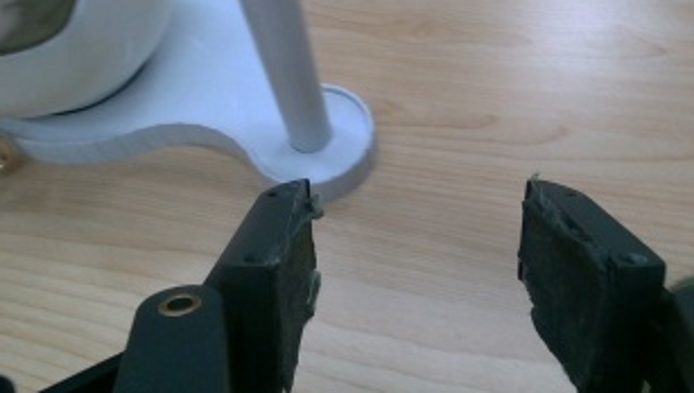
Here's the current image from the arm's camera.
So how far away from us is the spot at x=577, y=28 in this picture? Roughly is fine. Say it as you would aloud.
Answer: twenty-six centimetres
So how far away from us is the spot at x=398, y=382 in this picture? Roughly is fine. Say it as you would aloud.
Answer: eighteen centimetres
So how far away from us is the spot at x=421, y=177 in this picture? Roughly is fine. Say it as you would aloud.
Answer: twenty-two centimetres
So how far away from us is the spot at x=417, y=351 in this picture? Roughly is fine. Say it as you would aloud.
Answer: eighteen centimetres
